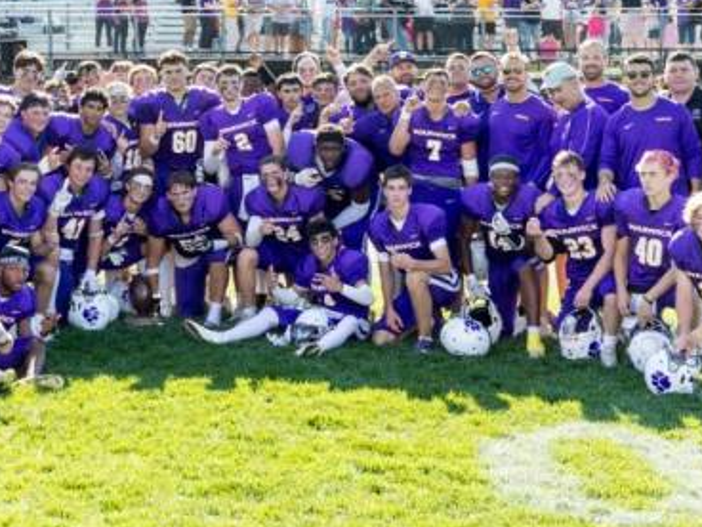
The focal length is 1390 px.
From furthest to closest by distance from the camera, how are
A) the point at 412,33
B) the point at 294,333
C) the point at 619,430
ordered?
1. the point at 412,33
2. the point at 294,333
3. the point at 619,430

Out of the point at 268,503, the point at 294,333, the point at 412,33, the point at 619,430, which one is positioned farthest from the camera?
the point at 412,33

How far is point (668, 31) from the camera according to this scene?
764 inches

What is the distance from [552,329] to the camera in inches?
362

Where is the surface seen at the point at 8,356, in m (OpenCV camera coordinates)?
(-1.97, 0.53, 7.86)

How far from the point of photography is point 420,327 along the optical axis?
8.80 m

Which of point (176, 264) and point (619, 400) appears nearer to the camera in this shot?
point (619, 400)

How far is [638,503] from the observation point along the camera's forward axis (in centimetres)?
586

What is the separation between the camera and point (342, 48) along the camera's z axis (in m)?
19.3

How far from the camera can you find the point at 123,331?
30.0ft

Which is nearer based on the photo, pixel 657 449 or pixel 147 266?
pixel 657 449

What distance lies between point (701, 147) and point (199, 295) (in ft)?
11.4

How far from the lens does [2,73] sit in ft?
63.1

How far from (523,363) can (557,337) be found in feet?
1.92

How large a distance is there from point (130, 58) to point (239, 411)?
13423 mm

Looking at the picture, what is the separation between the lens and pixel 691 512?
227 inches

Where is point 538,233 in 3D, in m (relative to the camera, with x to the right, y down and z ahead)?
(1.14, -0.18, 8.68)

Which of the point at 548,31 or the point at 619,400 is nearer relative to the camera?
the point at 619,400

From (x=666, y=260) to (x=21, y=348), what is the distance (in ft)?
12.3

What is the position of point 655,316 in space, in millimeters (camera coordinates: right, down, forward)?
(1758, 304, 8320)

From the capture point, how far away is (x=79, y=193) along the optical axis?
9.21 metres

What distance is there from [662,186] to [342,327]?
2112 mm

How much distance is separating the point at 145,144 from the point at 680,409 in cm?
430
